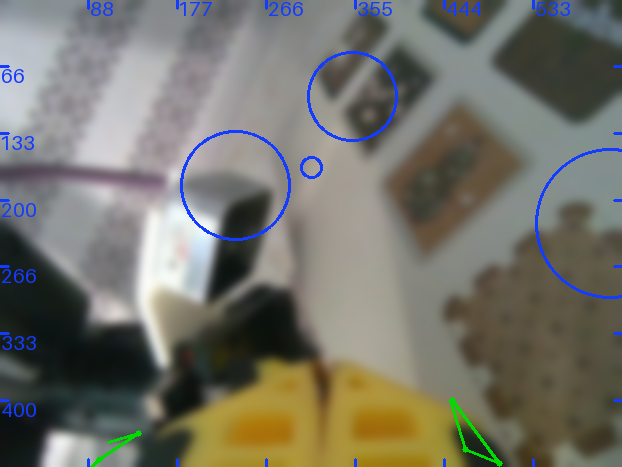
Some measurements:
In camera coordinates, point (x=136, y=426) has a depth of 172 millimeters.
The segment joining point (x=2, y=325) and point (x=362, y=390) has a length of 149 millimeters.
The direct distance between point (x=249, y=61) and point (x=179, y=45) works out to 111 millimeters.
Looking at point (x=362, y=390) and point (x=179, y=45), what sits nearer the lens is point (x=362, y=390).
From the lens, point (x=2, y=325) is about 153 millimeters away.
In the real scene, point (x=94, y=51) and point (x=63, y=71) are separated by 50 millimeters, point to point.
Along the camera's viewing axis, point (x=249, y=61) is 662 millimeters out.
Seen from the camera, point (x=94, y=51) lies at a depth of 560 millimeters.
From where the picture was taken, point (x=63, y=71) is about 548 millimeters away.
